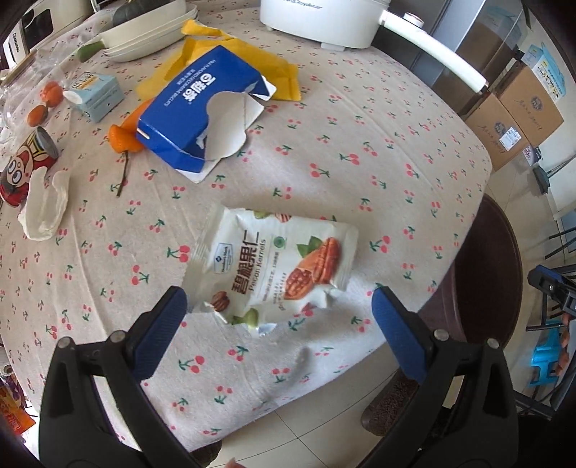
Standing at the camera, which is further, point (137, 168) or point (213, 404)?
point (137, 168)

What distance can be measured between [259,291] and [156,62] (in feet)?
1.083

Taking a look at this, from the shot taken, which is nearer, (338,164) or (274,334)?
(274,334)

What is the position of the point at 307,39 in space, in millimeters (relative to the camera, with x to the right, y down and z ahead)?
(49, -313, 271)

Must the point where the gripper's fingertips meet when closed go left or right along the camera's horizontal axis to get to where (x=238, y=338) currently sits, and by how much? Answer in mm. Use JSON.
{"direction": "left", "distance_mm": 25}

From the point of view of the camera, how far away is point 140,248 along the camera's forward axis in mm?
136

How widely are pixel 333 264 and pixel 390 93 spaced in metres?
0.261

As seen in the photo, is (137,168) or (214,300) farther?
(137,168)

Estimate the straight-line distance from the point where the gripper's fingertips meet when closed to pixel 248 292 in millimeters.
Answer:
21

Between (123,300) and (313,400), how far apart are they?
1.468ft

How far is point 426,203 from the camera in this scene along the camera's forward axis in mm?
164

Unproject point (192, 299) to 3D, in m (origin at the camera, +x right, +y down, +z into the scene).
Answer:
(-0.051, 0.044, 0.120)

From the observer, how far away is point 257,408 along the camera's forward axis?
10.7 centimetres

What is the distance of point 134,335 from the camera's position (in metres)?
0.063

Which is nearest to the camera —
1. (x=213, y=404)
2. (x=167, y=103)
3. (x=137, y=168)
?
(x=213, y=404)

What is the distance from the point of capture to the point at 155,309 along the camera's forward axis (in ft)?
0.265

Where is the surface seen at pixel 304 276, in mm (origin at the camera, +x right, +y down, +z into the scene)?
(16, 30, 132)

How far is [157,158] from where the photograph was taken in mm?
163

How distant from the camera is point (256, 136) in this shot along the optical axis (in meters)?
0.168

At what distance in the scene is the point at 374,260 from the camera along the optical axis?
0.456ft

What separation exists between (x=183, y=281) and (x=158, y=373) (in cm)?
7.0

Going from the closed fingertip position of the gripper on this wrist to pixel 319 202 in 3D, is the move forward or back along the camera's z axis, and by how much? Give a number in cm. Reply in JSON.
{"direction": "forward", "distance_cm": 2.1}

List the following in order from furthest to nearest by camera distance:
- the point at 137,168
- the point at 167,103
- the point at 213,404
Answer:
the point at 137,168 → the point at 167,103 → the point at 213,404

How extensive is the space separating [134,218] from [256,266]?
3.94 inches

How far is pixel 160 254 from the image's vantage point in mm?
137

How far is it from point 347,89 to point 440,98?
235 millimetres

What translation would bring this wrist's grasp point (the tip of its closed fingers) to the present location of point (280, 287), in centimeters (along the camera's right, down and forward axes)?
(0.2, 0.4, 0.6)
